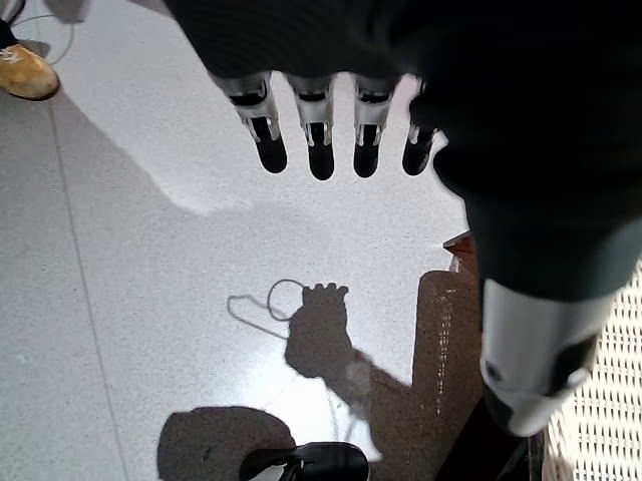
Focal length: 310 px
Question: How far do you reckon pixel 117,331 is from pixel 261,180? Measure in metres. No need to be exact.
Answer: 0.36

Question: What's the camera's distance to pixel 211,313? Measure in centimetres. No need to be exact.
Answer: 52

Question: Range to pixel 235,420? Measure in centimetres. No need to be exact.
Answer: 48

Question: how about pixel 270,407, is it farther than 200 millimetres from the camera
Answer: Yes.

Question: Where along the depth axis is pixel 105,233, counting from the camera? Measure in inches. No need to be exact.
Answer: 22

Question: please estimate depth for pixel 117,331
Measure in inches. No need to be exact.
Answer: 20

